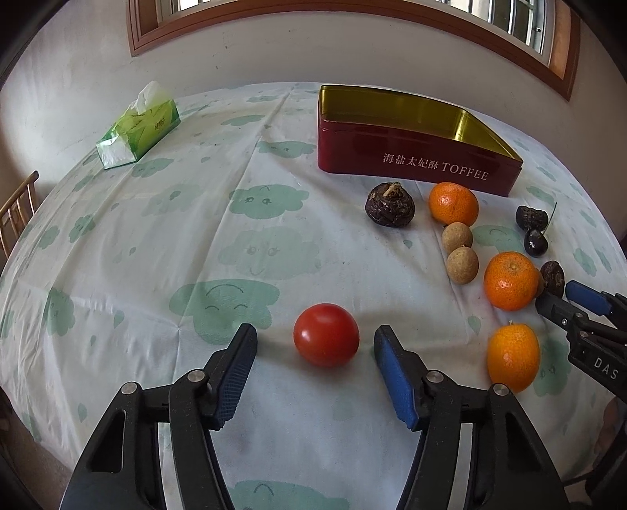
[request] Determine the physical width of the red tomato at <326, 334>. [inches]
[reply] That'd be about 1.2 in.
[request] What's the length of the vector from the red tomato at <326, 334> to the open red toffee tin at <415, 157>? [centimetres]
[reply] Straight line: 18.2 cm.
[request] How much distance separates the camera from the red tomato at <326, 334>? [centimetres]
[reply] Depth: 10.2 cm.
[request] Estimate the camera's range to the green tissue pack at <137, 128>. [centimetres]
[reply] Maybe 23.7 cm.
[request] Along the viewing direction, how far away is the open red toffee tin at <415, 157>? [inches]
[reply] Around 7.6 in.
